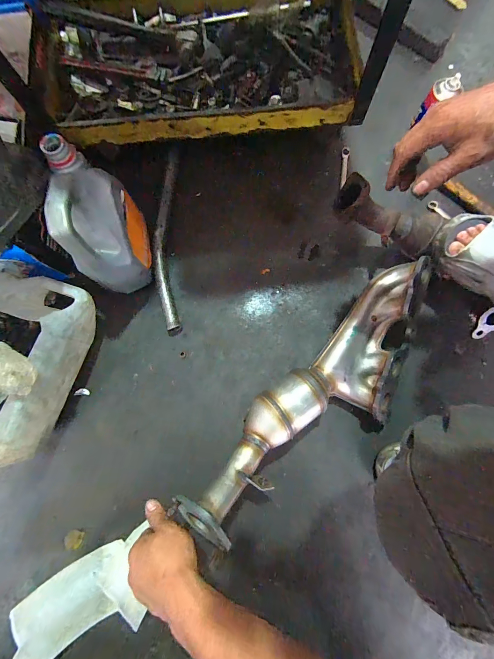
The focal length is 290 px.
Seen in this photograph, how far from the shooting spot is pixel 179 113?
632mm

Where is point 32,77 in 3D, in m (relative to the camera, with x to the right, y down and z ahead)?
(-0.462, -0.541, 0.627)

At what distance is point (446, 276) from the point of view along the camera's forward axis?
616mm

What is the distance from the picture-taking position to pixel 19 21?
646mm

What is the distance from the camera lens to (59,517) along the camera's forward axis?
0.602 m

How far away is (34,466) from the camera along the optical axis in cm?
62.5

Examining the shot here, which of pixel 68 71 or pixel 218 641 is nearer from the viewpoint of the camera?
pixel 218 641

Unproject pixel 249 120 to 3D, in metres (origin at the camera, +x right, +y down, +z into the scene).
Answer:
(0.006, -0.458, 0.639)

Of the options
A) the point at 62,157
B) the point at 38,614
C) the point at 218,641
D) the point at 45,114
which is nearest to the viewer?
the point at 218,641

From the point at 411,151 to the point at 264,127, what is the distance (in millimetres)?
432

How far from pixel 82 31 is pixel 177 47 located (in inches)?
9.46

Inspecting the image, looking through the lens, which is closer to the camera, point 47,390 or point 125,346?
point 47,390

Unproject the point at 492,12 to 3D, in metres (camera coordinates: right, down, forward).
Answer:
(0.906, -1.167, 1.076)

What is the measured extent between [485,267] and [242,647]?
2.209ft

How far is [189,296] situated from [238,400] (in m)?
0.263

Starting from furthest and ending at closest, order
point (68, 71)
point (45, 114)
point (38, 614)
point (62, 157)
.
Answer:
point (68, 71) → point (45, 114) → point (38, 614) → point (62, 157)

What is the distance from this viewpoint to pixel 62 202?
43.9cm

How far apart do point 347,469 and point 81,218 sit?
71.6 centimetres

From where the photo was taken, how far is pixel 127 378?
0.653 m

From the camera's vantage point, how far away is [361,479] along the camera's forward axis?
2.065 feet

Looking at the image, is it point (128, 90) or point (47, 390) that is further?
point (128, 90)

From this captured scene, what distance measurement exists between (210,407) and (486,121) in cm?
59.8

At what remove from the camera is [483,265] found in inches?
21.78
